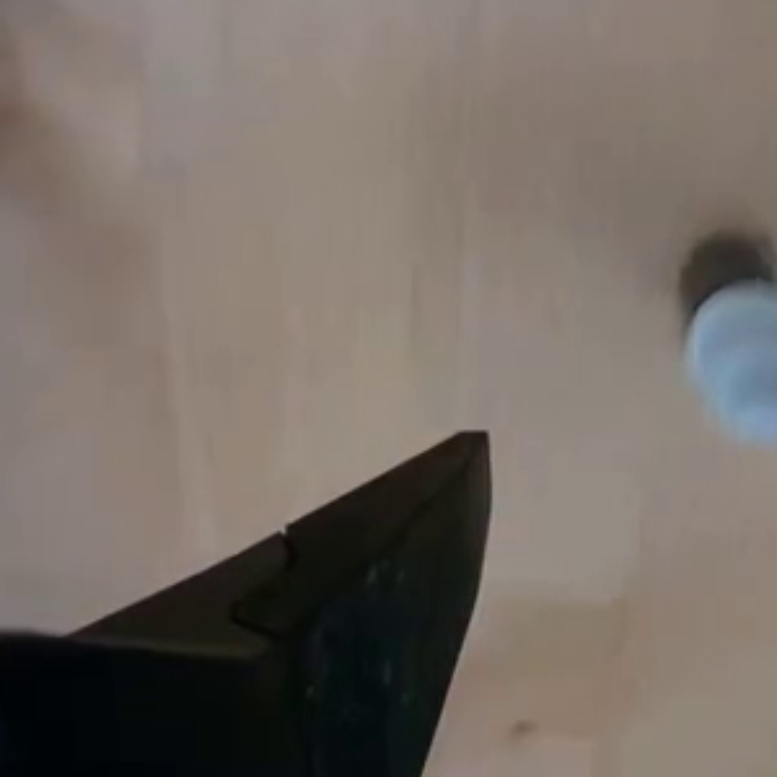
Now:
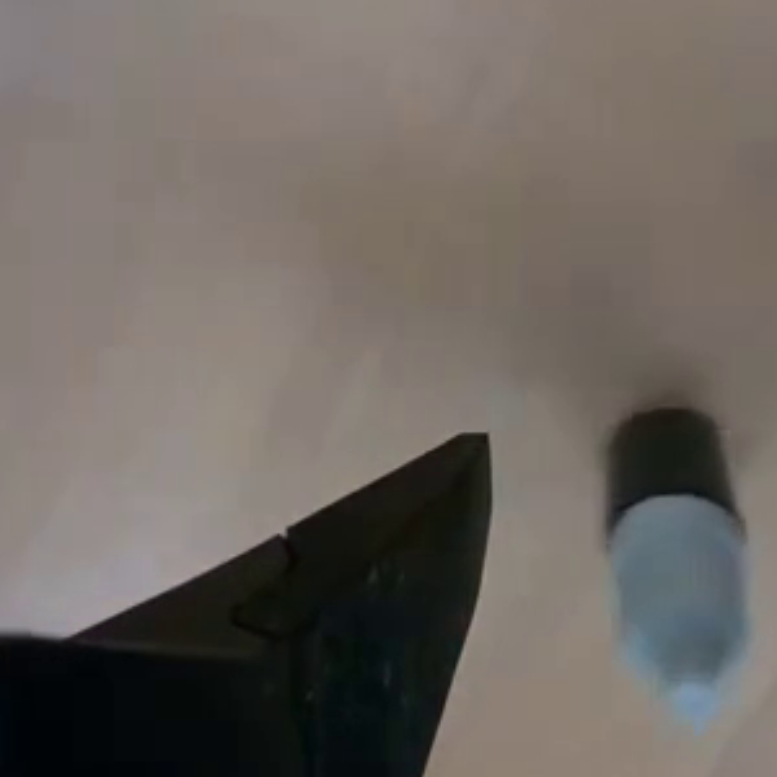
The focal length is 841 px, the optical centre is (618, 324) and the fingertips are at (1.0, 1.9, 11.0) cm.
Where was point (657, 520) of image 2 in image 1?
[723, 305]
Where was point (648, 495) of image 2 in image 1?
[712, 298]
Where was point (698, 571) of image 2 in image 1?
[761, 333]
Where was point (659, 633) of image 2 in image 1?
[733, 379]
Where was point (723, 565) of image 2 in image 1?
out of view
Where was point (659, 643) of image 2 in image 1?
[734, 385]
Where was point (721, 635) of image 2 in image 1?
out of view
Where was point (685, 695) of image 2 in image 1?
[754, 412]
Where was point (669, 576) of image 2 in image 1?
[739, 344]
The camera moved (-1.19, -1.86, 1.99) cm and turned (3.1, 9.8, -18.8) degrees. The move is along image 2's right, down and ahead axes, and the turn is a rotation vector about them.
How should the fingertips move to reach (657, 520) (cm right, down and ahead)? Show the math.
Same point in image 1: (723, 305)
Lens distortion: small
With the camera's turn undone = (723, 305) rotated by (-3.1, -9.8, 18.8) degrees = (574, 361)
Parallax in y = 361 − 520 = -159 px
Pixels from centre = 361 − 324 = 37 px
Depth = (focal length × move down − pixels from centre × move ahead) / parallax = (841 × (-1.86) − 37 × 1.99) / (-159) = (-1564.26 − 73.63) / (-159) = -1637.89 / (-159) = 10.3 cm
Right of the camera = (x − centre x) × depth / focal length = (657 − 618) × 10.3 / 841 = 0.5 cm
Down from the camera = (y − centre y) × depth / focal length = (520 − 324) × 10.3 / 841 = 2.4 cm
Offset = (right, down, depth) − fingertips = (0.5, 2.4, 10.3) − (1.0, 1.9, 11.0) = (-0.5, 0.5, -0.7) cm
If I closed now, would that point be between the fingertips? yes
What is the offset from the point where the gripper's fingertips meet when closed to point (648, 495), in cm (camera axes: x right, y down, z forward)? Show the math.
Same point in image 1: (712, 298)
Lens distortion: small
With the camera's turn undone = (712, 298) rotated by (-3.1, -9.8, 18.8) degrees = (566, 351)
Parallax in y = 351 − 495 = -144 px
Pixels from centre = 351 − 324 = 27 px
Depth = (focal length × move down − pixels from centre × move ahead) / parallax = (841 × (-1.86) − 27 × 1.99) / (-144) = (-1564.26 − 53.73) / (-144) = -1617.99 / (-144) = 11.2 cm
Right of the camera = (x − centre x) × depth / focal length = (648 − 618) × 11.2 / 841 = 0.4 cm
Down from the camera = (y − centre y) × depth / focal length = (495 − 324) × 11.2 / 841 = 2.3 cm
Offset = (right, down, depth) − fingertips = (0.4, 2.3, 11.2) − (1.0, 1.9, 11.0) = (-0.6, 0.4, 0.2) cm
If I closed now, would that point be between the fingertips? yes
